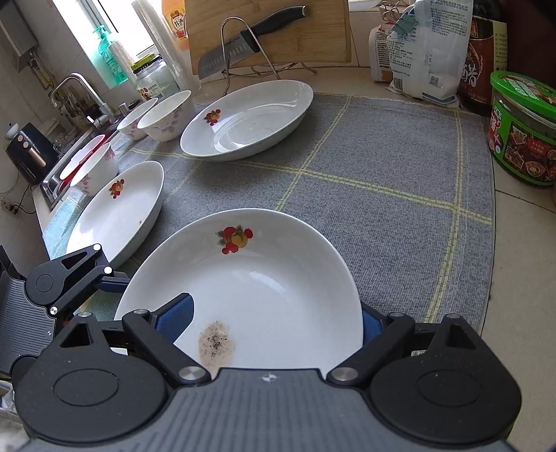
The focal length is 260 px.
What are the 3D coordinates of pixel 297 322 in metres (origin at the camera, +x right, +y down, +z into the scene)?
(0.017, 0.049, 0.145)

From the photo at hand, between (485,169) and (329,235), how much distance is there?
17.0 cm

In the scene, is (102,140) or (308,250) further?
(102,140)

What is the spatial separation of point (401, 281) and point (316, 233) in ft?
0.229

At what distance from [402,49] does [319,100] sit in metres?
0.142

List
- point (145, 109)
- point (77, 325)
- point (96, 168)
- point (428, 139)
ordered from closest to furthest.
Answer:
point (77, 325) → point (428, 139) → point (96, 168) → point (145, 109)

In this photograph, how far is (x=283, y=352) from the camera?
138 millimetres

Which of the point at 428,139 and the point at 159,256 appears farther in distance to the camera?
the point at 428,139

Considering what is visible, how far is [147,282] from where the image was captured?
0.592ft

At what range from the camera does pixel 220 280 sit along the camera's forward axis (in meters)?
0.183

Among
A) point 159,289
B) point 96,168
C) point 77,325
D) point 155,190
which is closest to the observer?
point 77,325

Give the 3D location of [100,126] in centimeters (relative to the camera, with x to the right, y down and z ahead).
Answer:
(-62.0, -41.2, 73.9)

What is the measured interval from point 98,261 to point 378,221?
242 millimetres

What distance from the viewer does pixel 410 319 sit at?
8.2cm

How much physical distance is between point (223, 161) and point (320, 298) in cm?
20.9

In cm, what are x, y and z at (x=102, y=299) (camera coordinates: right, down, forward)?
(-18.8, 7.0, 24.4)

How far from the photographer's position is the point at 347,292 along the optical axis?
0.120 meters

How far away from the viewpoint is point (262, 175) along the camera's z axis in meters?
0.262

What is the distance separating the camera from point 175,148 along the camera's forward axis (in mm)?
382

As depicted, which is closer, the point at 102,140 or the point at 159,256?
the point at 159,256

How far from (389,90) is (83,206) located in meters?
0.566

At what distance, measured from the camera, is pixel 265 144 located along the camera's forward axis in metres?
0.256

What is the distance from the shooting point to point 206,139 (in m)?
0.334
